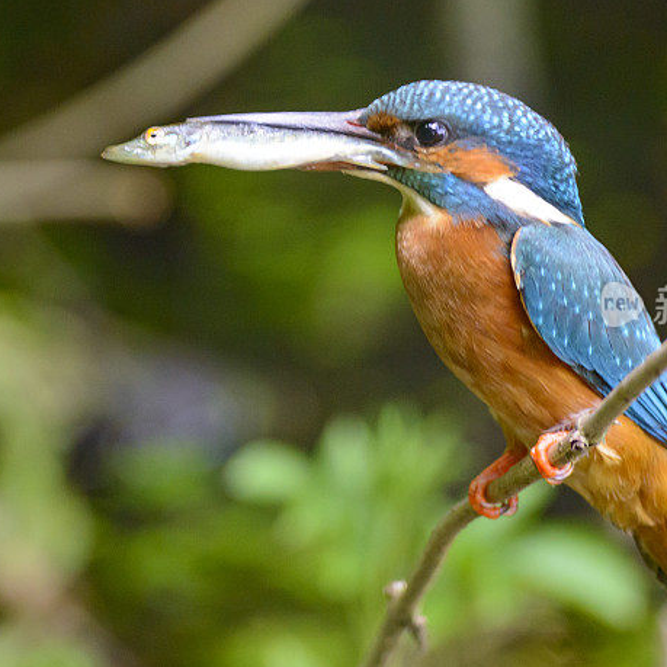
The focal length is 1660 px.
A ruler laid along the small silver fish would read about 0.055 meters.
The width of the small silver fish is 0.010 meters.
